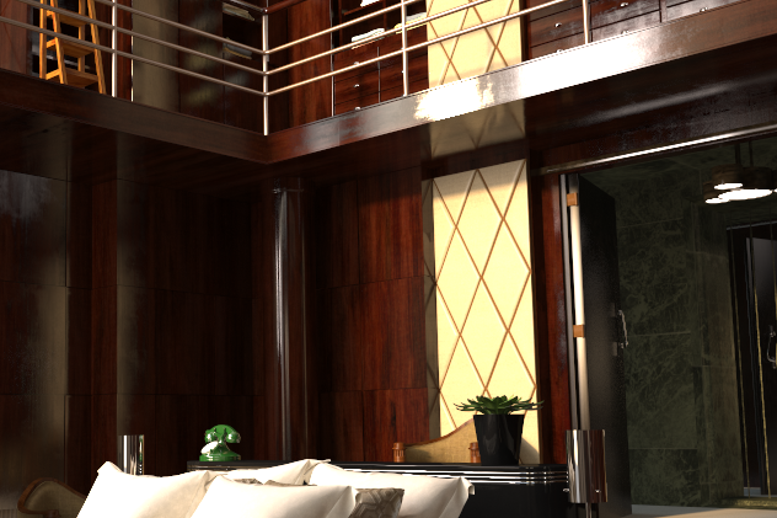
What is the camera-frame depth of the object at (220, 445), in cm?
403.2
